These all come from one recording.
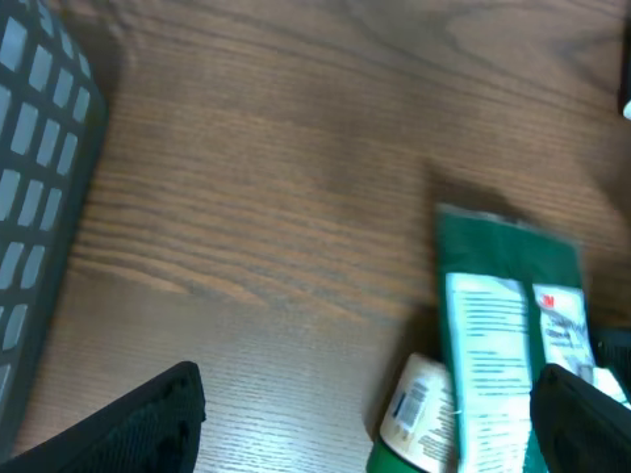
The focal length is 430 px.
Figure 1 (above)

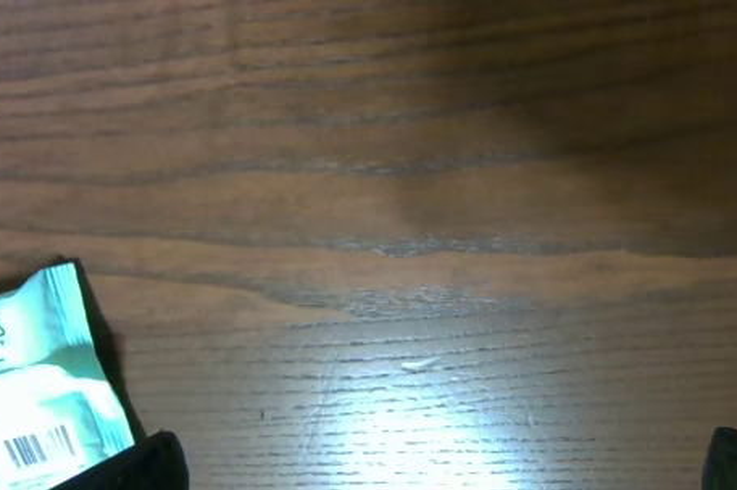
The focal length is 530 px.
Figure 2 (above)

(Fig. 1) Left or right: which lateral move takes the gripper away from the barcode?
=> left
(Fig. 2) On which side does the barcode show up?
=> left
